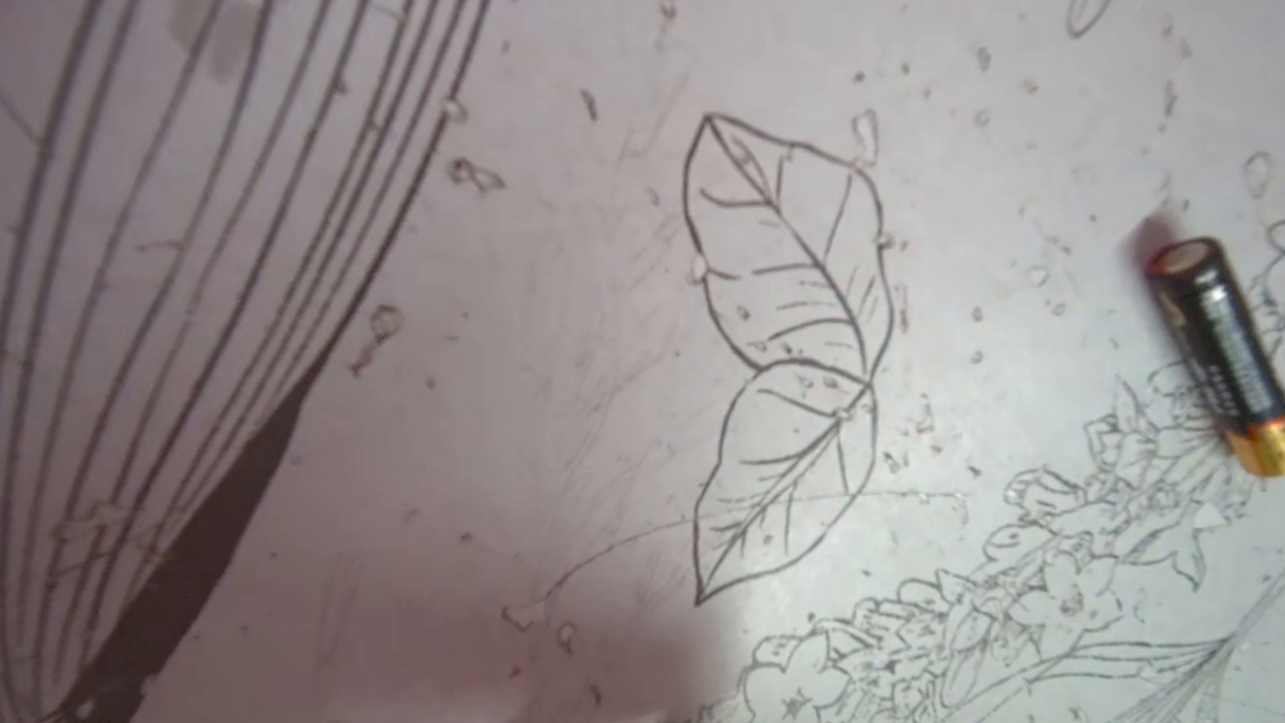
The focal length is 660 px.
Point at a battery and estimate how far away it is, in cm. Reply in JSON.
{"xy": [1188, 270], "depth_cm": 10.2}
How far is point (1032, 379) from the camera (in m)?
0.109
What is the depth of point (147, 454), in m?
0.081
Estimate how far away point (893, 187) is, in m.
0.096
